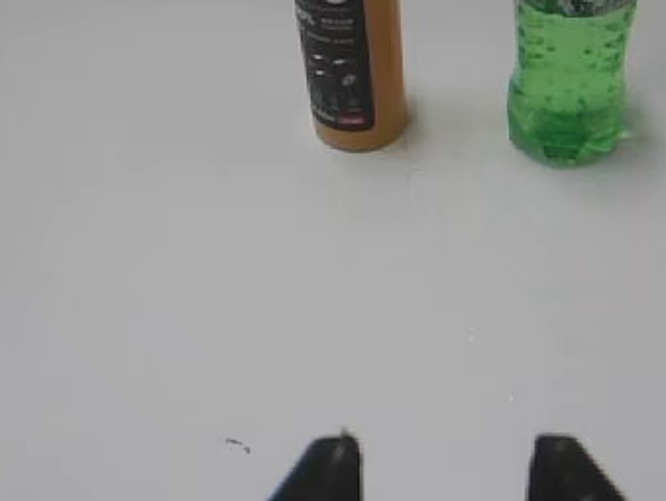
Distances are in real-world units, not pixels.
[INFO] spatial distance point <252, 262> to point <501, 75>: 0.20 meters
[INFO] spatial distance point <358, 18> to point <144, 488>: 0.24 meters
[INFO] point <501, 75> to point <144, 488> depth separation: 0.18 meters
